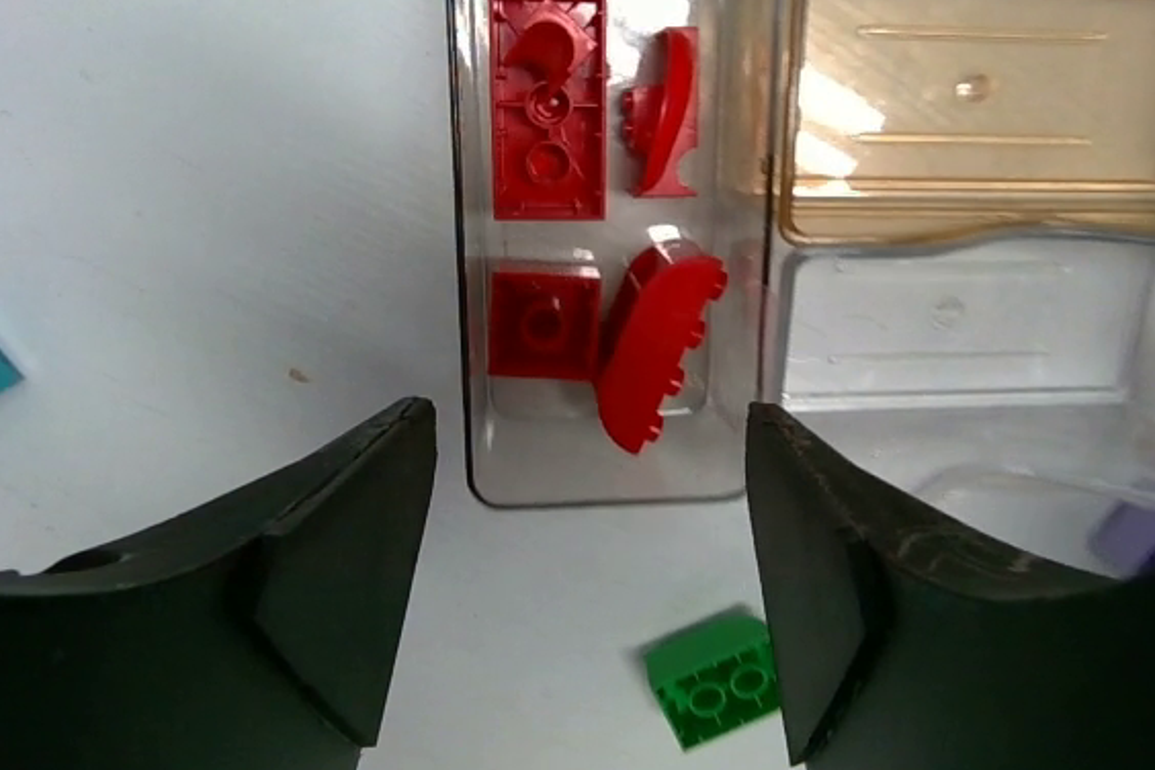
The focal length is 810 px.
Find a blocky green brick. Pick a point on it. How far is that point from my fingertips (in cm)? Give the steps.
Where the fingertips would meet: at (586, 419), depth ~ 14.9 cm
Blocky green brick: at (709, 670), depth ~ 28.0 cm
Forward = object depth - fingertip depth = 28.0 - 14.9 = 13.1 cm
Right of the fingertips ~ 3.8 cm
Down from the fingertips ~ 10.2 cm
Straight-line distance = sqrt(forward**2 + right**2 + down**2) = sqrt(13.1**2 + 3.8**2 + 10.2**2) = 17.0 cm
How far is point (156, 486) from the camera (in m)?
0.264
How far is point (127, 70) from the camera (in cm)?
23.1
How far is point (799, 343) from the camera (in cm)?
27.2
